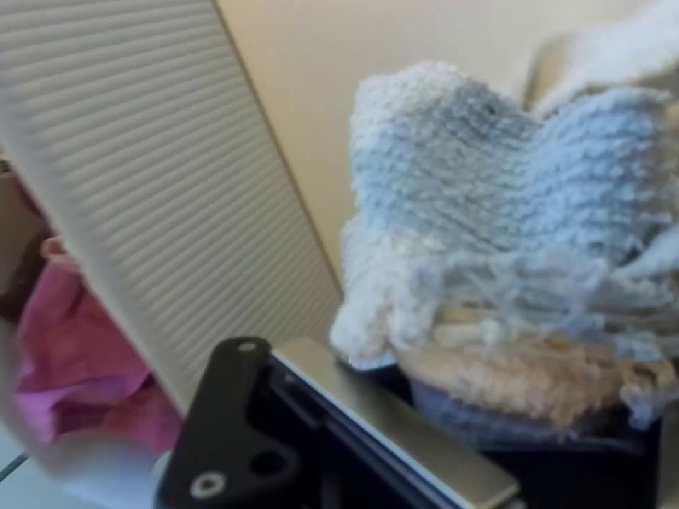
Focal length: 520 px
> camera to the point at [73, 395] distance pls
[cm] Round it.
That's 39 cm.
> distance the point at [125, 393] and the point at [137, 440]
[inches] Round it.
They're about 3 in apart.
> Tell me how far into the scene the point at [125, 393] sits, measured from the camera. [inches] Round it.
15 in or so.
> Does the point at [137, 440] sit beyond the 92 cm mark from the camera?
No.
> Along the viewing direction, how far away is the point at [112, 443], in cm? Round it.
It's 46 cm away.
